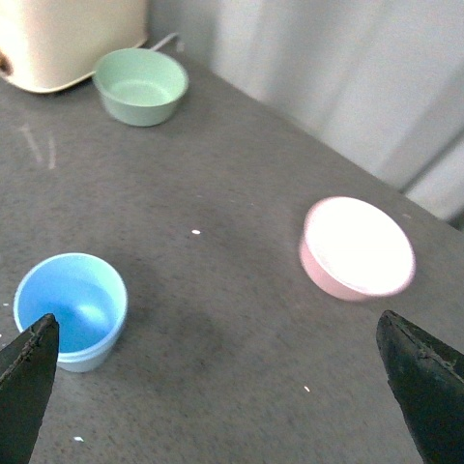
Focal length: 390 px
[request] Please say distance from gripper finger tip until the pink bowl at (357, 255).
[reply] roughly 406 millimeters
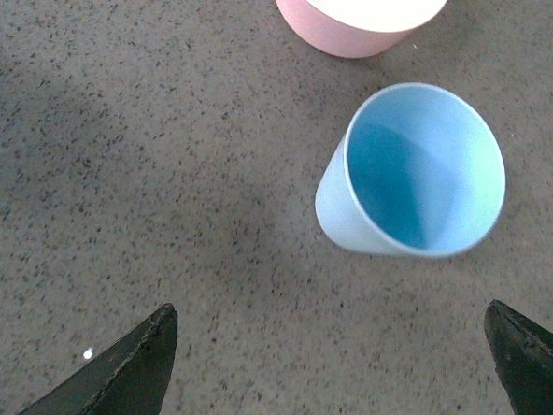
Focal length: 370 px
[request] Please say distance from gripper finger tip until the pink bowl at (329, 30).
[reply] roughly 188 millimeters
